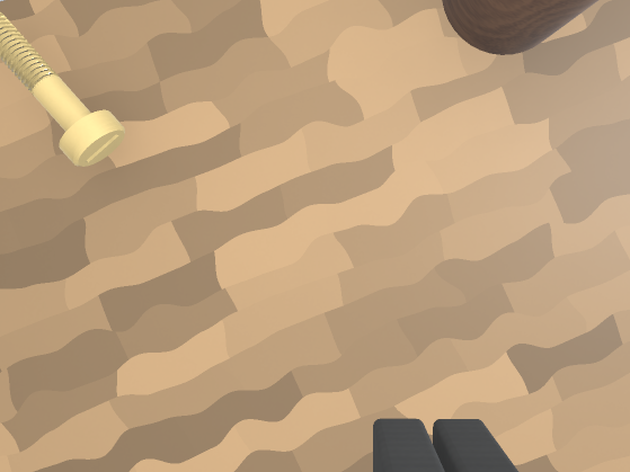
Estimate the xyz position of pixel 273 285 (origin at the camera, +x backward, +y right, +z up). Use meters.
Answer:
(-0.135, -0.011, -0.013)

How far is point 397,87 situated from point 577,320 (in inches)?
3.17

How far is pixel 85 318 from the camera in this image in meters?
0.135

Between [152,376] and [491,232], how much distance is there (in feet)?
0.328

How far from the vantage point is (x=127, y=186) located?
0.437ft

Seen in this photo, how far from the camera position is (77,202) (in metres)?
0.133

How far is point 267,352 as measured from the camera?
0.445 feet

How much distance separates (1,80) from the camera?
0.131 meters

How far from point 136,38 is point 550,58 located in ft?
0.365

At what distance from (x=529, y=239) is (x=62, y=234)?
126mm

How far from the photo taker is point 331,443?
13.7 centimetres

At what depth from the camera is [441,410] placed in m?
0.137

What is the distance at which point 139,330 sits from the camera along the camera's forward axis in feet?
0.443

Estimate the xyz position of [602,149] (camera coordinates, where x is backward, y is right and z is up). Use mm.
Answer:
(-134, 78, 24)
